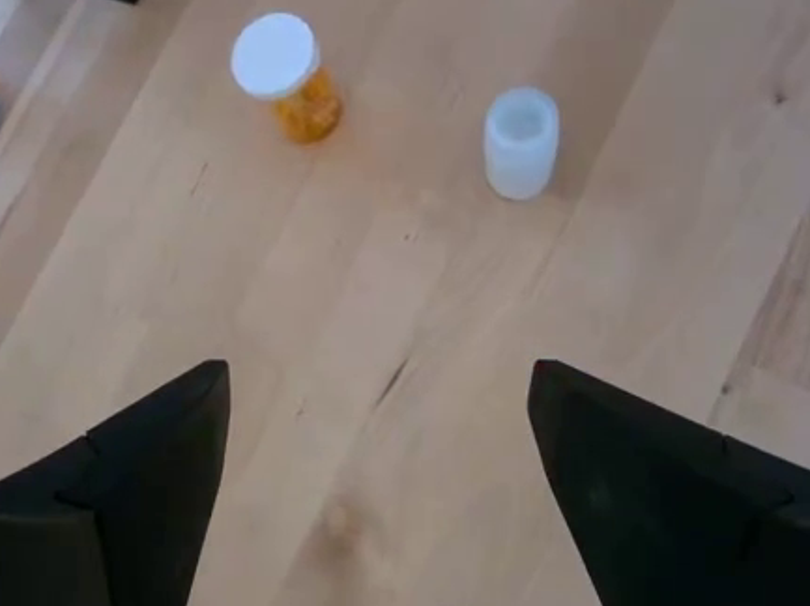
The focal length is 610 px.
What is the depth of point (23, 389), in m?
0.385
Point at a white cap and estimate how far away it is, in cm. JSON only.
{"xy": [285, 83], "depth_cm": 30.0}
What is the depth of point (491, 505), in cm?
29.4
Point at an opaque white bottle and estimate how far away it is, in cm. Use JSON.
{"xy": [520, 143], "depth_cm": 26.5}
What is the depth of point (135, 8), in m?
0.425
